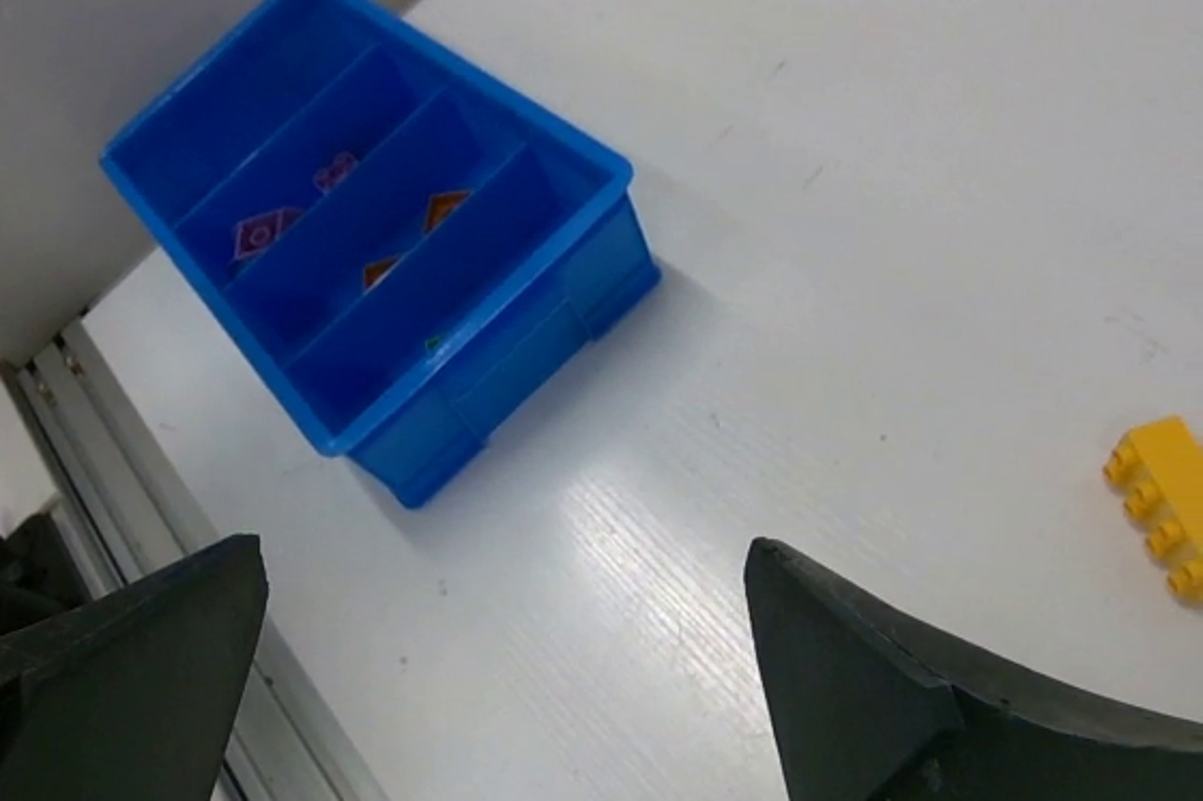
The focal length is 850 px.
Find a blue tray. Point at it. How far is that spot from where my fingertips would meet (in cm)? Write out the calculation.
Where the fingertips would meet: at (501, 559), depth ≈ 14.9 cm
Blue tray: at (394, 344), depth ≈ 48.1 cm
Forward = object depth − fingertip depth = 48.1 − 14.9 = 33.2 cm
Right of the fingertips ≈ -7.4 cm
Down from the fingertips ≈ -8.0 cm
Total distance = √(forward² + right² + down²) = √(33.2² + (-7.4)² + (-8.0)²) = 34.9 cm
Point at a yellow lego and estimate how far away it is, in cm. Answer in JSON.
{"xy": [1152, 467], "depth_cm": 31.0}
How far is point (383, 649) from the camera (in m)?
0.426
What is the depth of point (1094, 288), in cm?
37.6
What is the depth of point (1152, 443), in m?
0.314
